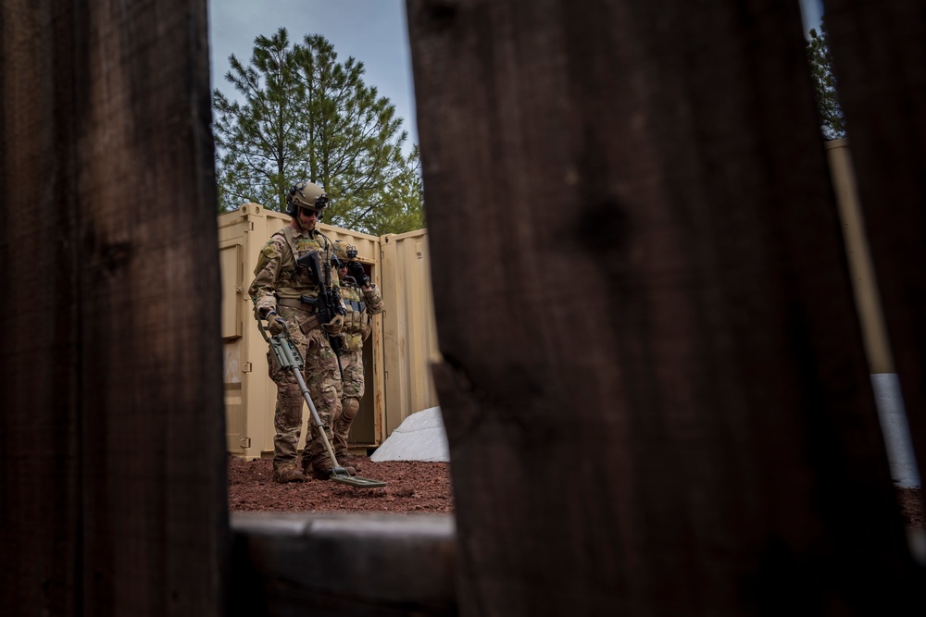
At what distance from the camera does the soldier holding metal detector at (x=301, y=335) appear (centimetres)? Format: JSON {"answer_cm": 492.4}
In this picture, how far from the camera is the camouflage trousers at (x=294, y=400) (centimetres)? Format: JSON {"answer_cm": 480.0}
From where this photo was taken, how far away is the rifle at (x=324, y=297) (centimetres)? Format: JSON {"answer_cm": 498.7}
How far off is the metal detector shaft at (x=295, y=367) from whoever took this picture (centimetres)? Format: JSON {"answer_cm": 455.1}
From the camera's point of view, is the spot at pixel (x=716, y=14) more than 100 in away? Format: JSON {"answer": false}
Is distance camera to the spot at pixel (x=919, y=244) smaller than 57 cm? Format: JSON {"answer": false}
